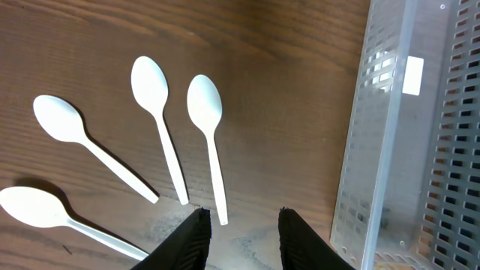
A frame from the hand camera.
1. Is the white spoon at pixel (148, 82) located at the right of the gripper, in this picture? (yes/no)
no
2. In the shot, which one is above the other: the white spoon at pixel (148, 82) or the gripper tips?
the white spoon at pixel (148, 82)
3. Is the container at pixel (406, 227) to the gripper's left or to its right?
right
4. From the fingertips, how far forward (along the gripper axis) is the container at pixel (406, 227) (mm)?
145 mm
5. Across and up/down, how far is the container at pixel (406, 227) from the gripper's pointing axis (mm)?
201 mm to the right and 158 mm down
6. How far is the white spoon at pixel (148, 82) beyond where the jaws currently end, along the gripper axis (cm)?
19.6 cm
